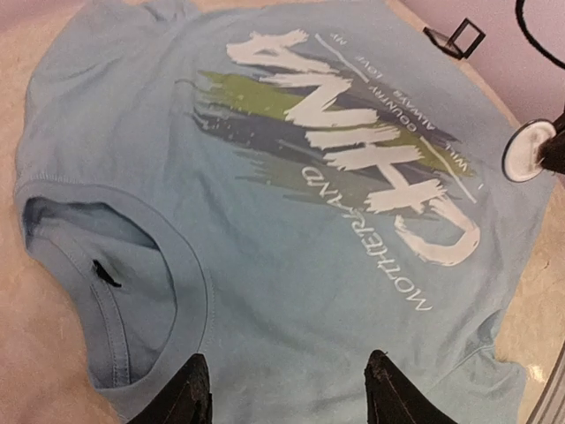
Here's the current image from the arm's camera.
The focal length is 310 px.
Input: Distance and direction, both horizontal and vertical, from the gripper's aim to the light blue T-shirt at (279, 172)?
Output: Left: 0.003 metres and up: 0.007 metres
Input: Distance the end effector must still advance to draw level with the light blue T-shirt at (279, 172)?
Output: 0.173 metres
